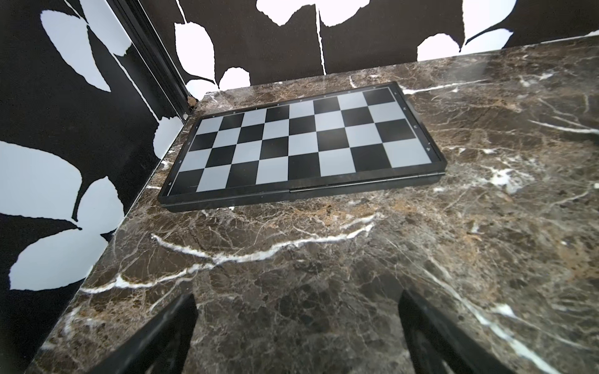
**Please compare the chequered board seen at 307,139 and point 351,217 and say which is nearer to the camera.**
Point 351,217, by the look of it.

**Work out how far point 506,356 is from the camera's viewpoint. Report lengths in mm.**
Looks like 122 mm.

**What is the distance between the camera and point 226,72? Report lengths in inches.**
Looks like 15.9 in.

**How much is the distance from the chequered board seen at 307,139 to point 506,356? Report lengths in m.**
approx 0.206 m

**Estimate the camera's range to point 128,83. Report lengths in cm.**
Roughly 33.8 cm.

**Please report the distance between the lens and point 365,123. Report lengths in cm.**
The depth is 23.0 cm.

